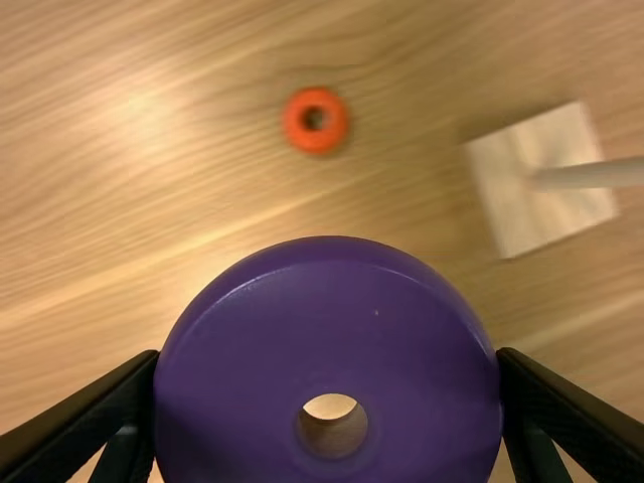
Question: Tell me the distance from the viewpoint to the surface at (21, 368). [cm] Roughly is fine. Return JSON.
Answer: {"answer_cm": 29}

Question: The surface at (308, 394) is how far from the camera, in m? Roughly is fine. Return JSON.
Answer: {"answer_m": 0.08}

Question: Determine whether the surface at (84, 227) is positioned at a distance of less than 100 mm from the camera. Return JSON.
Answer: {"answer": false}

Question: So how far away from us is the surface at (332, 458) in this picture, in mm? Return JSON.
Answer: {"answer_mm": 84}

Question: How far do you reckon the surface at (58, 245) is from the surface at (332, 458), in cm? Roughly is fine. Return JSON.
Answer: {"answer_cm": 28}

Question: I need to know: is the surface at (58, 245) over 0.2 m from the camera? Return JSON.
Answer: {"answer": true}

